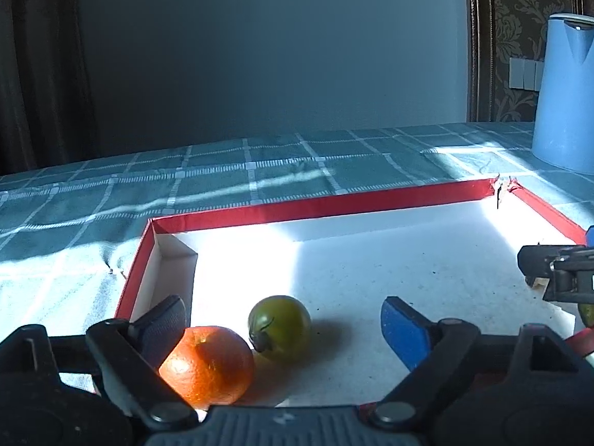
With focus locked on the blue kettle, does the green round fruit @ [279, 329] sit behind the focus or in front of the focus?
=> In front of the focus
Switching this landscape shot to portrait by rotating it 90 degrees to the left, is the green round fruit @ [279, 329] below or above the blue kettle?
=> Below
Moving rightward in the image from the blue kettle, is the gripper heading toward or away from the orange @ [207, 365]?
=> Away from
If objects were handed over in order from the top of the image to the bottom, which of the green round fruit @ [279, 329] or the blue kettle would be handed over first?
=> The blue kettle
If the image is covered over from the top downward, is the blue kettle hidden before the green round fruit @ [279, 329]?
=> Yes
Suppose a laser rangefinder on the camera measures both. Which reflection returns later, the orange @ [207, 365] or the blue kettle?
=> The blue kettle
